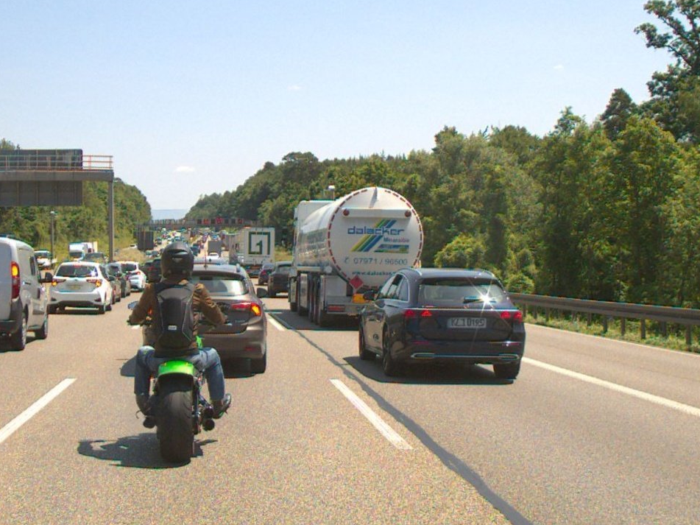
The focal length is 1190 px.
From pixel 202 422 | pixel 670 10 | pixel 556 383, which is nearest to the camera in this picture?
pixel 202 422

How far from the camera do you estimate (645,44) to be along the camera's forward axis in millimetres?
79366

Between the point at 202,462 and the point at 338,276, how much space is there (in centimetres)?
1986

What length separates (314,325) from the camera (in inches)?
1194

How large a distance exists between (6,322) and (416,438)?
1045 cm

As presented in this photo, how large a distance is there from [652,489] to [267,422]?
4298 millimetres

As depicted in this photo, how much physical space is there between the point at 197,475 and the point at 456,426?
366 cm

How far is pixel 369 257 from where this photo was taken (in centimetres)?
2903

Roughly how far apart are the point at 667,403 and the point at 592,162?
1945 inches

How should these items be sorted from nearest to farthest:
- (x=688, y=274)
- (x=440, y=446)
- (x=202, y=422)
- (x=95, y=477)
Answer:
1. (x=95, y=477)
2. (x=202, y=422)
3. (x=440, y=446)
4. (x=688, y=274)

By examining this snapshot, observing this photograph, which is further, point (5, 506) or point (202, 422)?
point (202, 422)

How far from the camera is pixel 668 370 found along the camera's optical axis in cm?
1867

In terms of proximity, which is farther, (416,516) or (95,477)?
(95,477)

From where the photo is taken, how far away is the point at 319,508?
7.53 m

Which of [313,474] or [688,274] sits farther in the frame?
[688,274]

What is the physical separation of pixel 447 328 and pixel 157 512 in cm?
886

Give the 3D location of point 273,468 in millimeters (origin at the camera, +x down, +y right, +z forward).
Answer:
(1470, -573, 8874)

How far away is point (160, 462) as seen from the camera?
8988 millimetres

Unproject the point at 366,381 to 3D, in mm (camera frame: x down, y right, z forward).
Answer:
(1525, 219, 16184)

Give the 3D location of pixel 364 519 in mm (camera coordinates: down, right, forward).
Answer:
(1484, 85, 7238)

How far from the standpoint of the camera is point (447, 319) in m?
15.8

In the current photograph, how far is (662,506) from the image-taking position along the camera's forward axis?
7.91 meters

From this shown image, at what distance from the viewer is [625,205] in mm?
60334
